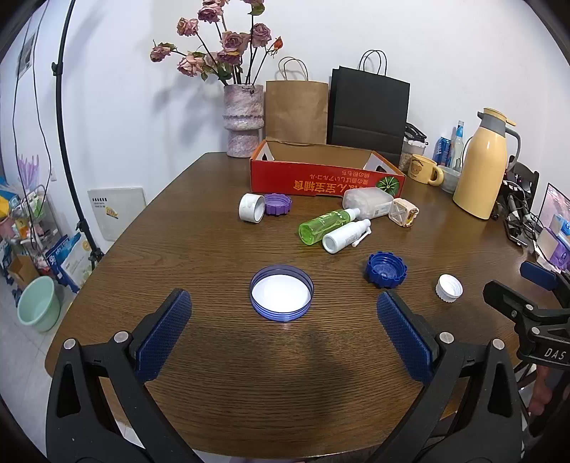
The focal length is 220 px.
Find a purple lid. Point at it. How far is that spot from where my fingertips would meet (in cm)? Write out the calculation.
Where the fingertips would meet: pixel (283, 283), depth ≈ 13.1 cm
Purple lid: pixel (278, 204), depth ≈ 36.5 cm
Forward = object depth - fingertip depth = 36.5 - 13.1 = 23.4 cm
Right of the fingertips ≈ -0.9 cm
Down from the fingertips ≈ -6.9 cm
Straight-line distance = sqrt(forward^2 + right^2 + down^2) = sqrt(23.4^2 + (-0.9)^2 + (-6.9)^2) = 24.4 cm
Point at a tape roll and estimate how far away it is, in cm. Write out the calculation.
Location: (252, 204)
Edges: (249, 221), (254, 194)
Apparent size = sqrt((254 - 249)^2 + (221 - 194)^2) = 27 px
Physical size ≈ 4.1 cm
Distance from the camera = focal length * physical size / apparent size = 220 * 4.1 / 27 = 33.4 cm
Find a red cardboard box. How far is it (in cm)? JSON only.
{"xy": [284, 167], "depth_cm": 40.8}
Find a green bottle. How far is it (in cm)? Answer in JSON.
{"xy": [311, 232], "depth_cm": 29.0}
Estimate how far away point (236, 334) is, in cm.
18.4
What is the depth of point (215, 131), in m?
0.716
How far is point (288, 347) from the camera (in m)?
0.177
